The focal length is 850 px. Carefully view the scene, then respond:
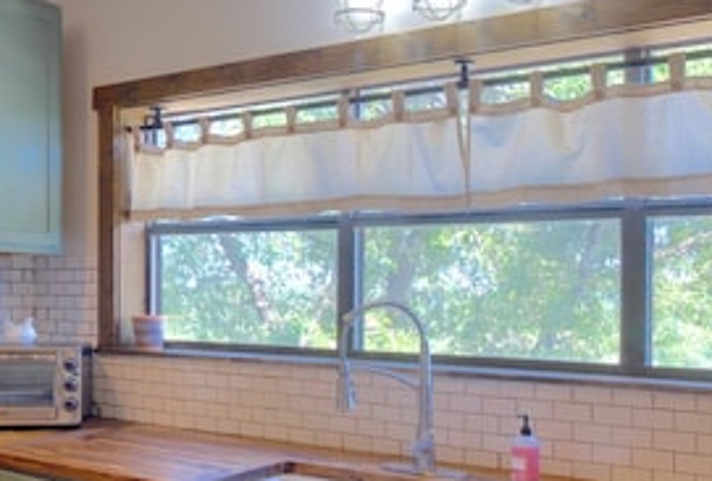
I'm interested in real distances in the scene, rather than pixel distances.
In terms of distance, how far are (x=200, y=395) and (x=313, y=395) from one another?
462mm

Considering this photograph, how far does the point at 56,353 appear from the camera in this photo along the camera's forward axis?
2824mm

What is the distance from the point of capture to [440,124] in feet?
8.04

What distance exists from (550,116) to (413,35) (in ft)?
1.55

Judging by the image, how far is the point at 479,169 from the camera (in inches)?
93.3

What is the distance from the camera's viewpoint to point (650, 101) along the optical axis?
2.15 metres

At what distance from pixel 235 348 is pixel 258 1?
1136 millimetres

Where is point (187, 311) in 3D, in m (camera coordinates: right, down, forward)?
(-0.61, 0.26, 3.07)

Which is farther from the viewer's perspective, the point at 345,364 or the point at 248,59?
the point at 248,59

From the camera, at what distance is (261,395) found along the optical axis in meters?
2.70

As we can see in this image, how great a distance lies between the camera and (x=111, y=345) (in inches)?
121

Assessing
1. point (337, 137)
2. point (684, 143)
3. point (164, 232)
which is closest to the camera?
point (684, 143)

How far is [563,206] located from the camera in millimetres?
2327

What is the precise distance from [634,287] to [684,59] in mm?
569

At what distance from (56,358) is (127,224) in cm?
57

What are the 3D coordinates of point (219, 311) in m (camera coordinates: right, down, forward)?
(-0.48, 0.25, 2.99)

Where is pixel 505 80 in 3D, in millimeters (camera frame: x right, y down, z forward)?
(406, -427, 2387)

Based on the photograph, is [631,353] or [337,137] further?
[337,137]

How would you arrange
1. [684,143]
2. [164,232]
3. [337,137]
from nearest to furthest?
[684,143]
[337,137]
[164,232]

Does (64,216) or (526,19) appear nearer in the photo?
(526,19)

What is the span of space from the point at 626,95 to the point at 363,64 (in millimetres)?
772

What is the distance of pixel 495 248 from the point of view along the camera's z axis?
247 cm

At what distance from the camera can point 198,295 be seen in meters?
3.05
